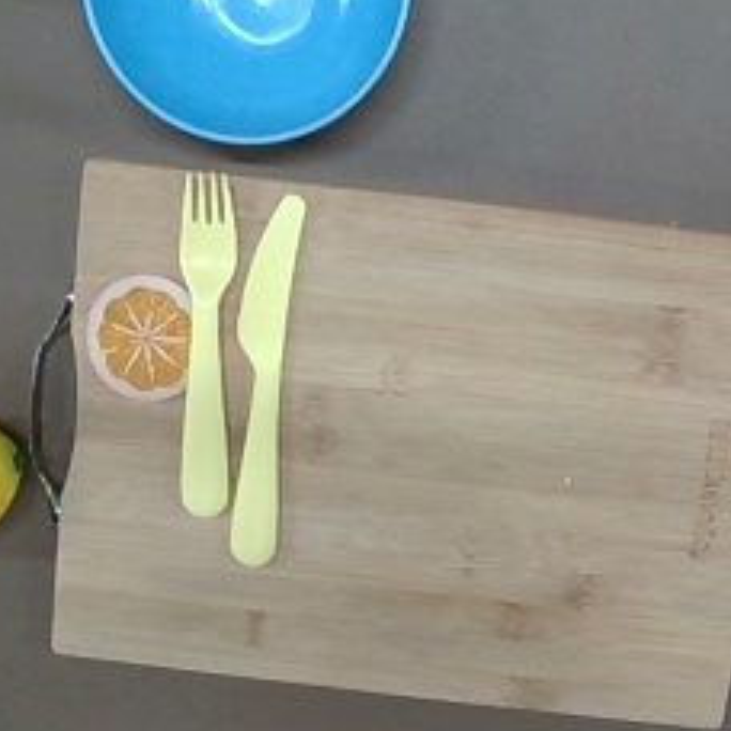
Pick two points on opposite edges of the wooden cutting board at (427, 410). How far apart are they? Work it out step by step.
Real span ≈ 23.6 cm
Opposite edges: (392, 692), (453, 202)
Apparent span = √((453 − 392)² + (692 − 202)²) = 494 px
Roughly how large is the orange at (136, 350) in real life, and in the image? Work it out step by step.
Real span ≈ 5.6 cm
Opposite edges: (136, 277), (136, 399)
Apparent span = 399 − 277 = 122 px
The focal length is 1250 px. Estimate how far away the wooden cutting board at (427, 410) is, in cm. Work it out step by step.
Depth = focal length × real span ÷ apparent span = 1250 × 23.6 ÷ 494 = 59.7 cm
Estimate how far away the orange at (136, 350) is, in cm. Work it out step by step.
Depth = focal length × real span ÷ apparent span = 1250 × 5.6 ÷ 122 = 57.4 cm
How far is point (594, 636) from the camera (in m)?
0.60
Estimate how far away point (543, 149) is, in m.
0.57
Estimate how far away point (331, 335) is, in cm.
57.1
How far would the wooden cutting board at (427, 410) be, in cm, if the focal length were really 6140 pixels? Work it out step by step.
Depth = focal length × real span ÷ apparent span = 6140 × 23.6 ÷ 494 = 293.3 cm
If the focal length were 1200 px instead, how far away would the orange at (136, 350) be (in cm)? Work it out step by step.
Depth = focal length × real span ÷ apparent span = 1200 × 5.6 ÷ 122 = 55.1 cm
